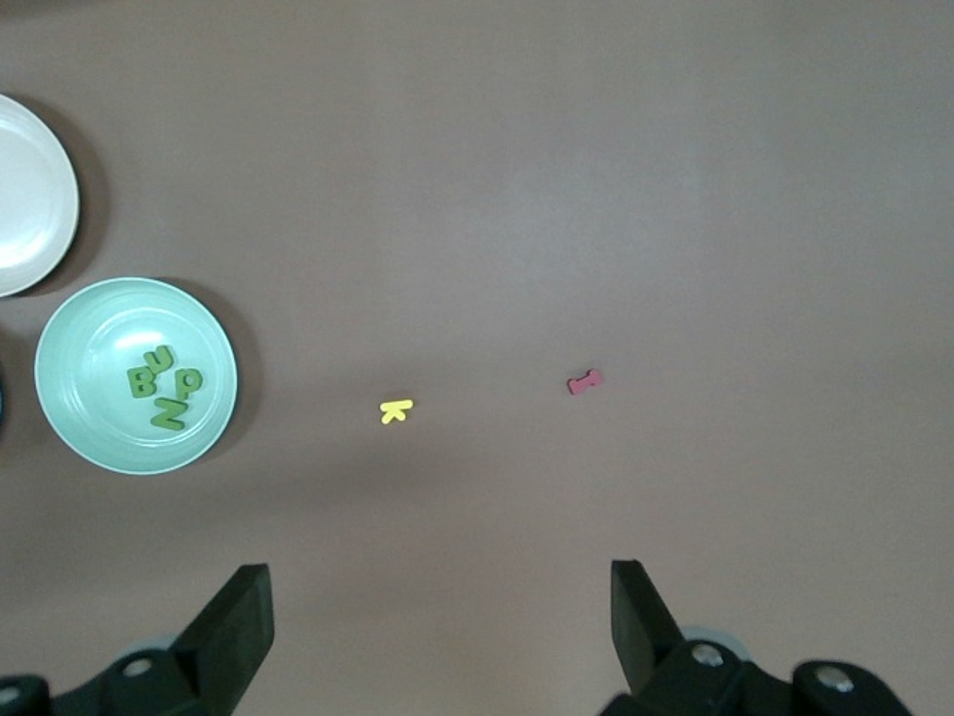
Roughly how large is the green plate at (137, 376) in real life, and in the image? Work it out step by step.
Physical span: about 19.5 cm
Edges: (36, 375), (236, 375)
Span in the image = 236 - 36 = 200 px
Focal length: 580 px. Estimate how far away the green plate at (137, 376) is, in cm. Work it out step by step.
Depth = focal length * physical span / span in the image = 580 * 19.5 / 200 = 56.5 cm
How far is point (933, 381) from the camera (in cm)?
61.9
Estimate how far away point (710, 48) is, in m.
0.572
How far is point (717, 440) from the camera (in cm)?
62.1
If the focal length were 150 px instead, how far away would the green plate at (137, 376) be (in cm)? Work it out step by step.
Depth = focal length * physical span / span in the image = 150 * 19.5 / 200 = 14.6 cm
